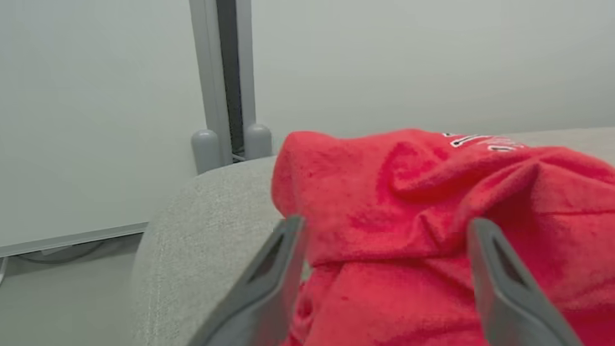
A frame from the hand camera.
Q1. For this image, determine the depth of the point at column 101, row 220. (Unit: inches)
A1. 28.4

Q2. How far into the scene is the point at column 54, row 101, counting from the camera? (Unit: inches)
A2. 23.7

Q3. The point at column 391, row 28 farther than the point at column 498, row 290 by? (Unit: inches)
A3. 22.6

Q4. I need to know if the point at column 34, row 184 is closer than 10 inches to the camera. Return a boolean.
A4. false

